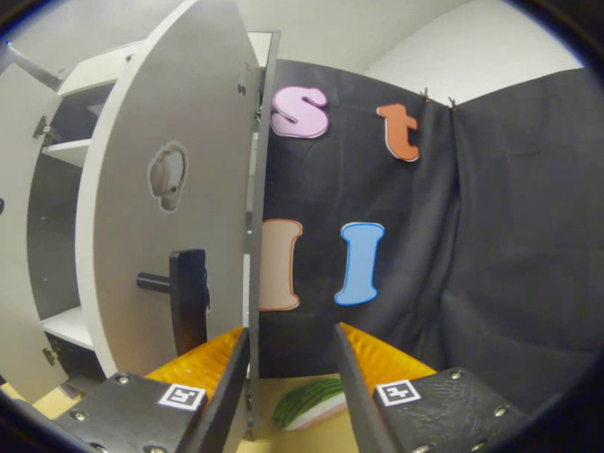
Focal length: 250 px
How far apart, point to point, are the surface at (344, 182) and the surface at (292, 136)? Answer: around 23 cm
How far apart, point to point, are the surface at (423, 146) and the surface at (351, 51)? Answer: around 175 cm
How far apart, point to point, are the surface at (368, 207) and the surface at (446, 288)? Answer: around 54 cm
I need to know which of the surface at (368, 207) and the surface at (306, 50) is farther from the camera. Answer: the surface at (306, 50)
Camera-to-surface at (423, 146) range? Answer: around 85 cm
What's the distance to the surface at (351, 51) from the camera position? Answer: around 169 cm
How much more remote from the camera is the surface at (446, 288) than the surface at (292, 136)? Answer: around 15 cm
